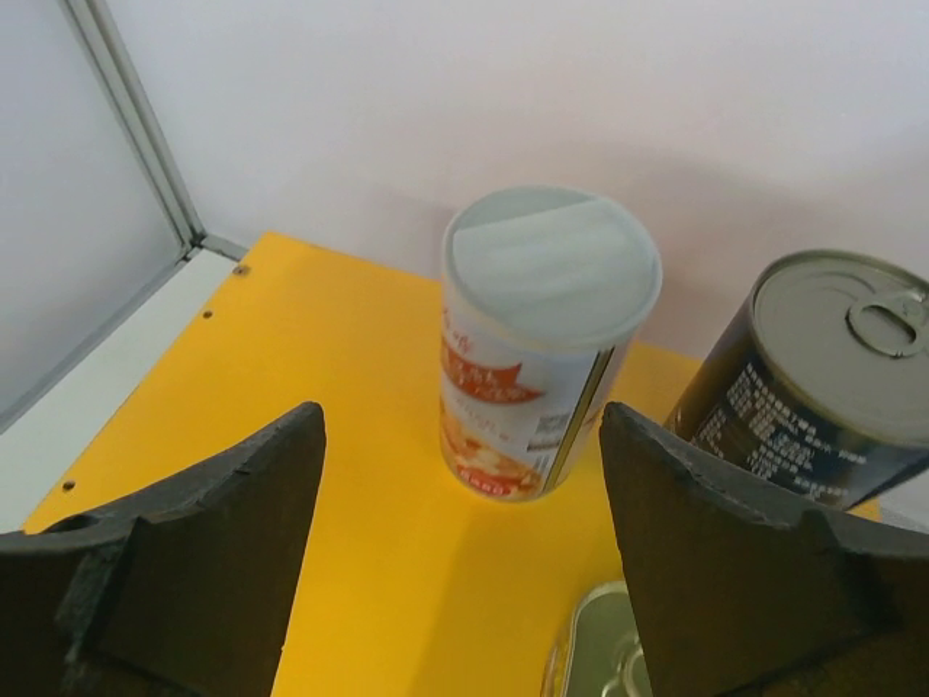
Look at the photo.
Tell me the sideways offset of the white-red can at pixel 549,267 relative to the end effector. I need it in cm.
2.6 cm to the right
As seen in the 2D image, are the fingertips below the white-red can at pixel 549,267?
yes
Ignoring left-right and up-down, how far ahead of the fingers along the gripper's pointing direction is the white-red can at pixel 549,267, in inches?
~1.6 in
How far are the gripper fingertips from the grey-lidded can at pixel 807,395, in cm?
~10.1 cm
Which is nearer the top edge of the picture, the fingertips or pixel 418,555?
the fingertips
